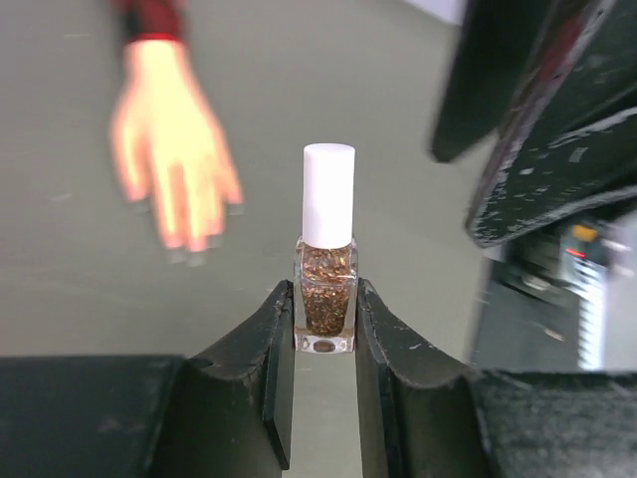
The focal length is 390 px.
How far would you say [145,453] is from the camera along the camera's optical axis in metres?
0.035

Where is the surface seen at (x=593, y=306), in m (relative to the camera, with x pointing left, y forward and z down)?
(-0.282, 0.402, 0.070)

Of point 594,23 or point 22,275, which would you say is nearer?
point 594,23

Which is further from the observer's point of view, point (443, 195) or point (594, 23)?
point (443, 195)

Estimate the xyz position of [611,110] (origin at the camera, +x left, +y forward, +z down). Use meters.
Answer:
(-0.065, 0.087, -0.029)

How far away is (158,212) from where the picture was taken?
0.321 m

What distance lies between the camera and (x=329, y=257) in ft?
0.386

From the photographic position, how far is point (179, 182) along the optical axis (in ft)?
1.075

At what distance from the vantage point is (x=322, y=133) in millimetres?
412

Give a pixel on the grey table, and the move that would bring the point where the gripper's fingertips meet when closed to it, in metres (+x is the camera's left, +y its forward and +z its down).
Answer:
(60, 259), offset (0.206, 0.150, -0.004)

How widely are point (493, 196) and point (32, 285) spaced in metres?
0.324

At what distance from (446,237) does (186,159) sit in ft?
0.851

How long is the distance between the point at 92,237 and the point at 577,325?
457 mm

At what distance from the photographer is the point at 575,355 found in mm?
371

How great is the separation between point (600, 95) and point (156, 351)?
0.301 meters

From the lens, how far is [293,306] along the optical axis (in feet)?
0.397

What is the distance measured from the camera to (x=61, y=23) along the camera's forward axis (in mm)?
388

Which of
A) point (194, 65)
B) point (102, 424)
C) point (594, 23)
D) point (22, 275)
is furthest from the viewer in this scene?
point (194, 65)
